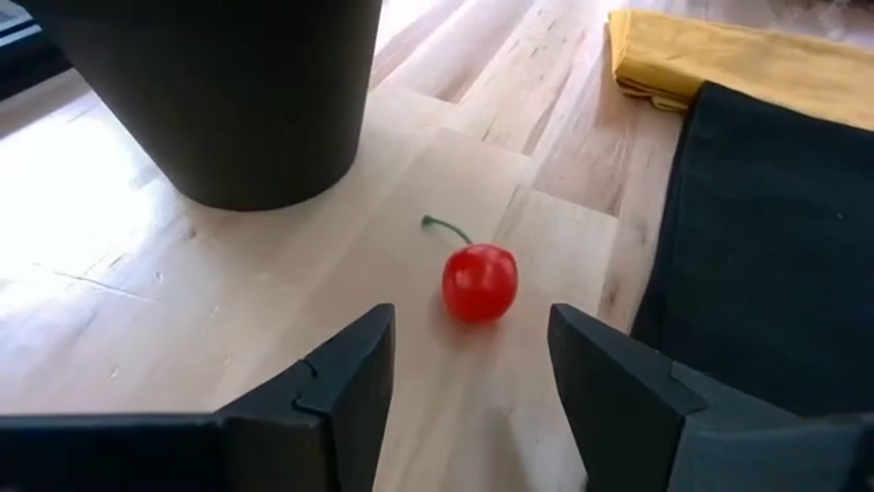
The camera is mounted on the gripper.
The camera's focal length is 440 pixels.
Which is it for the red cherry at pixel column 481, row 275 to reach the yellow cloth at pixel column 809, row 74: farther from the camera, or closer to it?
Answer:
Farther.
Which direction, right or left, takes the gripper closer to the black cloth at pixel column 757, row 312?
Answer:
Right.
Compared to the red cherry, is the yellow cloth at pixel column 809, row 74 more to the left or to the right in this photo?
Answer:
Right.
Which lateral direction increases the gripper's distance from the black plant pot at pixel column 228, row 79?
Answer:
Right.
